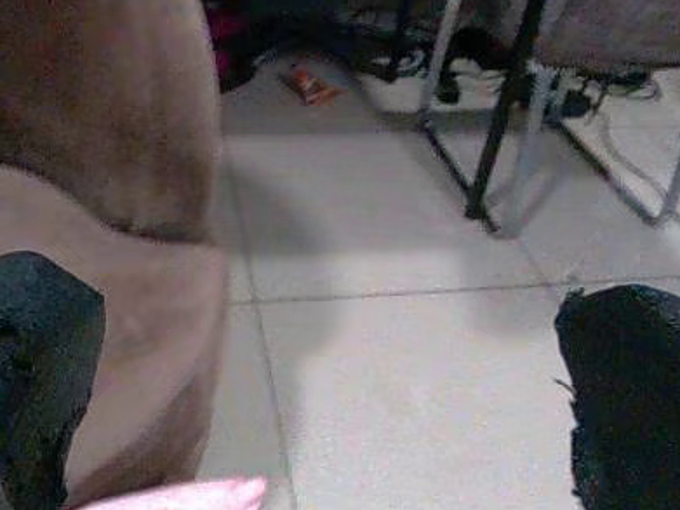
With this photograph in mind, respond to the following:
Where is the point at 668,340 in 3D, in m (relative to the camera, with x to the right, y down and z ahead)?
(0.037, 0.010, 0.083)

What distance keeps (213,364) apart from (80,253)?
0.18 m

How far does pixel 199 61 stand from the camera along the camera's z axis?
667 millimetres

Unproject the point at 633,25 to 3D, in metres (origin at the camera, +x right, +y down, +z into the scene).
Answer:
(0.448, -0.352, 1.117)

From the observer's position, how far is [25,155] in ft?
2.56

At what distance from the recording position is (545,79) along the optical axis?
1.20m

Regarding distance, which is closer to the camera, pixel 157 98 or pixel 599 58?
pixel 157 98

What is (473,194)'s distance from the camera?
1396mm

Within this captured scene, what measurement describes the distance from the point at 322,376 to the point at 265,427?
0.417 feet

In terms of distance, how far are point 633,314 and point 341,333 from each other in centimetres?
106.6

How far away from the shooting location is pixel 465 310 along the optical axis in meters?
1.22

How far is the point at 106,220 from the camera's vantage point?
742 mm

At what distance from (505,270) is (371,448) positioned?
0.47 m

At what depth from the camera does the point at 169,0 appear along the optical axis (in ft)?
2.17

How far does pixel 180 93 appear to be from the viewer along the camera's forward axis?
2.166ft

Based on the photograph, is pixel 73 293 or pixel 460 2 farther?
pixel 460 2

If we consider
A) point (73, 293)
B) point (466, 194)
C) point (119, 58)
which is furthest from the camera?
point (466, 194)

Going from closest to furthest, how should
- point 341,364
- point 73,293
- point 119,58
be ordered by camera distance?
point 73,293, point 119,58, point 341,364

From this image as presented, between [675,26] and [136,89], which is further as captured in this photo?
[675,26]

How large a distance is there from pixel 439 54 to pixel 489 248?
0.48 metres

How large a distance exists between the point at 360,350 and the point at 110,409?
58.6cm

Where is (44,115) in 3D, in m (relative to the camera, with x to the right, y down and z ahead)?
(-0.316, -0.148, 0.728)

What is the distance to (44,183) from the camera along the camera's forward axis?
2.578 ft
